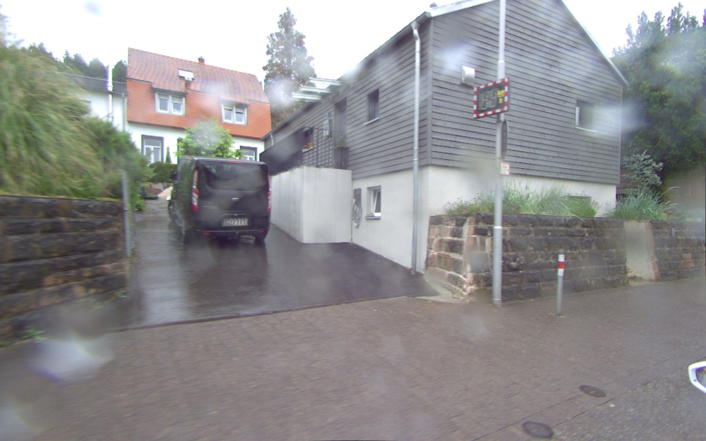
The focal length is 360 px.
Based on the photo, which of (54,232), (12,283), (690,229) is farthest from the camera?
(690,229)

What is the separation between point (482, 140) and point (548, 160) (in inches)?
92.5

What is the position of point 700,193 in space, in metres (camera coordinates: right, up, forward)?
(10.46, 0.85, 10.99)

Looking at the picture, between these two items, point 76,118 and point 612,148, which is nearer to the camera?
point 76,118

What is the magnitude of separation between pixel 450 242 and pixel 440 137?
2162mm

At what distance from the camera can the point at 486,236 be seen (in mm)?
6102

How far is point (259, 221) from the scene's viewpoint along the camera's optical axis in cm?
851

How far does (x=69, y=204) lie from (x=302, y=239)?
18.0 feet

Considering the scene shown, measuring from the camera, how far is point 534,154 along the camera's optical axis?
8.62 metres

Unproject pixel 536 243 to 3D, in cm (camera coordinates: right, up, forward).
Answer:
(333, -35, 667)

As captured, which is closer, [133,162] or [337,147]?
[133,162]

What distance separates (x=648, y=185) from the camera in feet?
38.3

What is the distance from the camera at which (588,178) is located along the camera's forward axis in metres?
9.86

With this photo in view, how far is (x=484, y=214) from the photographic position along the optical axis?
600 centimetres

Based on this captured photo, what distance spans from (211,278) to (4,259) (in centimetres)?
430

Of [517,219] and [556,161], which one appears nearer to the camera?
[517,219]

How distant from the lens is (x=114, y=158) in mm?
5959

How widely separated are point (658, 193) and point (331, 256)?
10.5m

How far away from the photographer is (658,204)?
11427mm

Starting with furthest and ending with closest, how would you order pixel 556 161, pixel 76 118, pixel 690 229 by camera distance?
pixel 690 229 → pixel 556 161 → pixel 76 118

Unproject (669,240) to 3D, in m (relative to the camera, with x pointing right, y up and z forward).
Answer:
(8.09, -0.43, 9.32)

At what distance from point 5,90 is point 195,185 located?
344 centimetres

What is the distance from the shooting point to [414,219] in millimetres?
7389
